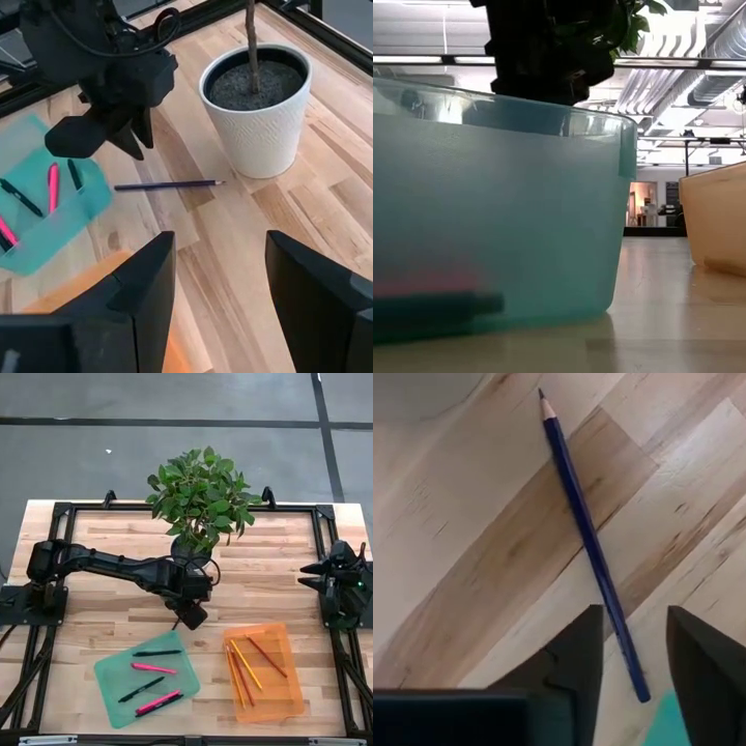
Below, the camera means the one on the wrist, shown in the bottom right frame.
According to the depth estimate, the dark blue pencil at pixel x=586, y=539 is 178 millimetres from the camera.
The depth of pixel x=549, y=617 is 188 millimetres.
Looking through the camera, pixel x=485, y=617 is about 190 millimetres away.
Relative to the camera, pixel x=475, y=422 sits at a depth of 172 millimetres.
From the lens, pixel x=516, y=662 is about 194 millimetres away.
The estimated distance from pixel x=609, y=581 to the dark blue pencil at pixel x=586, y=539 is 26 millimetres.
